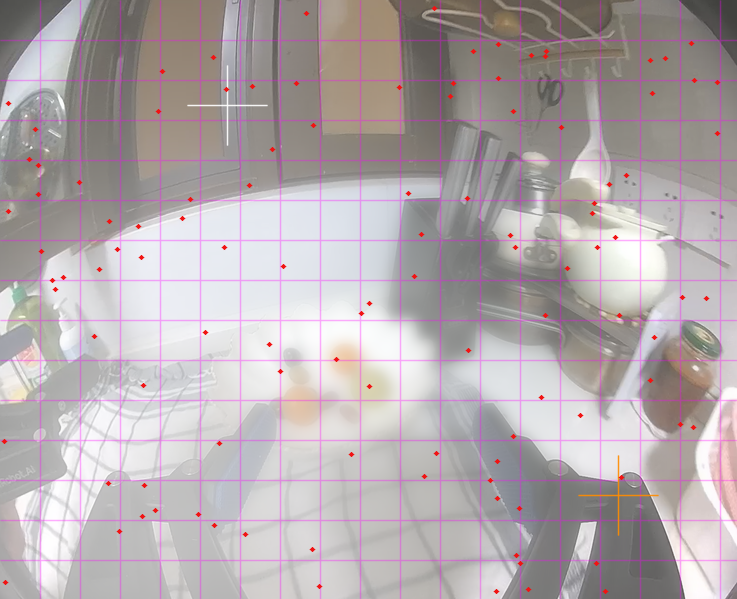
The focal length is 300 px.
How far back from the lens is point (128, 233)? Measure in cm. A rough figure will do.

36 cm.

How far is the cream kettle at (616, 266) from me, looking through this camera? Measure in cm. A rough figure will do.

25 cm.

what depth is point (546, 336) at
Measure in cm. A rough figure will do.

45 cm.

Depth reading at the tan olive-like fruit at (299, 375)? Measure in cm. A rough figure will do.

39 cm.

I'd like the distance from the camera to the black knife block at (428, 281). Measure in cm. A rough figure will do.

37 cm.

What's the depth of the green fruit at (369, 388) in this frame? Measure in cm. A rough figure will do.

33 cm.

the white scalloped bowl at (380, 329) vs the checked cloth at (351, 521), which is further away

The white scalloped bowl.

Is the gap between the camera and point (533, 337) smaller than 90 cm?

Yep.

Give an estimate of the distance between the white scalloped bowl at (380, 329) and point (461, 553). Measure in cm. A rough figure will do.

32 cm.

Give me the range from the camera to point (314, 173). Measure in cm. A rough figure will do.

50 cm.

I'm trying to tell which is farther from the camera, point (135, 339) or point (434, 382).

Point (135, 339).

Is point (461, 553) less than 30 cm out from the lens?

Yep.

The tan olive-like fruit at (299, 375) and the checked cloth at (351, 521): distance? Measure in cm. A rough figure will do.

21 cm.

